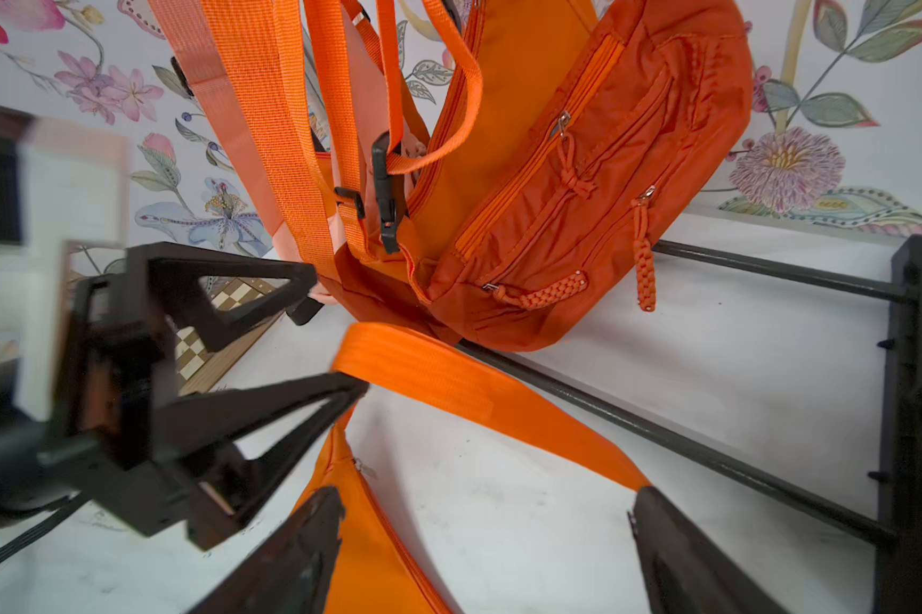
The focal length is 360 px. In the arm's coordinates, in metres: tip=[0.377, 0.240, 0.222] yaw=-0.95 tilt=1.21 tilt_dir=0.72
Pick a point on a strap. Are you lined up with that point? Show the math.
Strap: at (385, 353)
Going straight down, the gripper lands at: (562, 596)
Error right in the image ≈ -0.054 m
Error up in the image ≈ 0.068 m
Image right, in the arm's axes = (cos(yaw), sin(yaw)) = (cos(-0.95), sin(-0.95)) = (0.582, -0.813)
Image up, in the arm's axes = (-sin(yaw), cos(yaw)) = (0.813, 0.582)
Move = error right × image right + error up × image up = -0.054 × (0.582, -0.813) + 0.068 × (0.813, 0.582) = (0.024, 0.083) m
Target = tip + move = (0.377, 0.240) + (0.024, 0.083) = (0.401, 0.323) m
Length of the move = √(0.024² + 0.083²) = 0.086 m
Lined up (within 0.02 m)? 0.086 ≥ 0.02, so no
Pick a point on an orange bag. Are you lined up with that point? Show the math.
Orange bag: at (473, 234)
Going straight down, the gripper lands at: (562, 596)
Error right in the image ≈ -0.030 m
Error up in the image ≈ 0.207 m
Image right, in the arm's axes = (cos(yaw), sin(yaw)) = (cos(-0.95), sin(-0.95)) = (0.582, -0.813)
Image up, in the arm's axes = (-sin(yaw), cos(yaw)) = (0.813, 0.582)
Move = error right × image right + error up × image up = -0.030 × (0.582, -0.813) + 0.207 × (0.813, 0.582) = (0.151, 0.145) m
Target = tip + move = (0.377, 0.240) + (0.151, 0.145) = (0.528, 0.385) m
Length of the move = √(0.151² + 0.145²) = 0.209 m
Lined up (within 0.02 m)? 0.209 ≥ 0.02, so no
